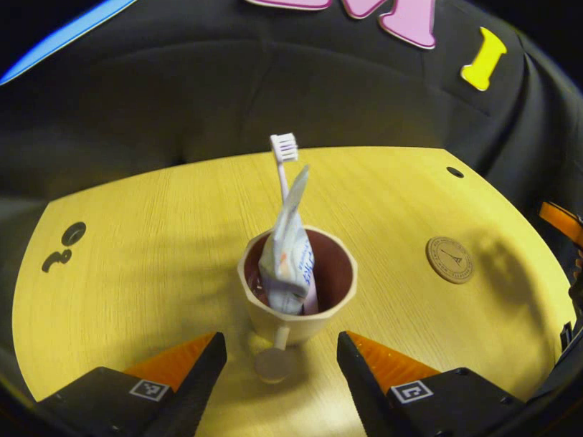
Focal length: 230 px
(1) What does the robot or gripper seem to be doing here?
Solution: Handling a cup of toothbrushing items
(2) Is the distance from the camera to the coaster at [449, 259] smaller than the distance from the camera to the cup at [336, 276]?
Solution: no
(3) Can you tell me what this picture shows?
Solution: A gripper with black and orange fingers is reaching over a wooden table toward a cup holding a toothbrush and a tube that looks like toothpaste.
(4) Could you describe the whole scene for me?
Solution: A light wooden table stands in front of a dark cloth backdrop with pink, yellow and blue shapes on it. Near the middle of the table is a pale cup with a dark reddish inside, holding a white toothbrush and a tube-like item, and a round brown disc with markings lies to the right. Two black and orange gripper fingers with square printed markers reach in from the bottom.
